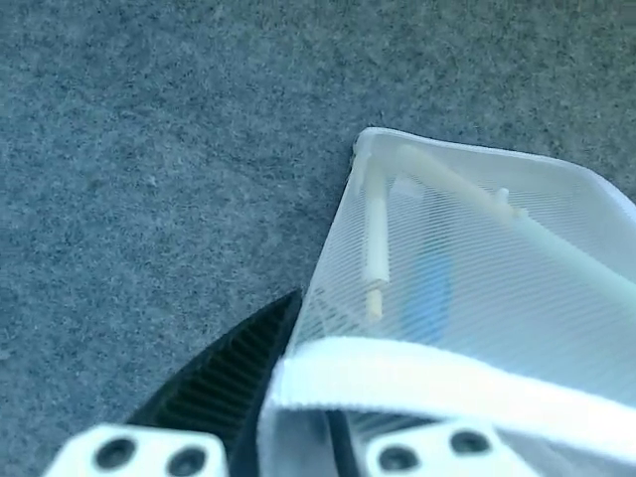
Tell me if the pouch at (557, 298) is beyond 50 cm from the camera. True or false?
False
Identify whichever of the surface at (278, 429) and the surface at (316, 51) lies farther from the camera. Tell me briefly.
That would be the surface at (316, 51).
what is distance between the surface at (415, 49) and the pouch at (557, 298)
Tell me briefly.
Just about 16.7 cm.
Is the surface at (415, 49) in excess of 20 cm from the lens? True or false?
True
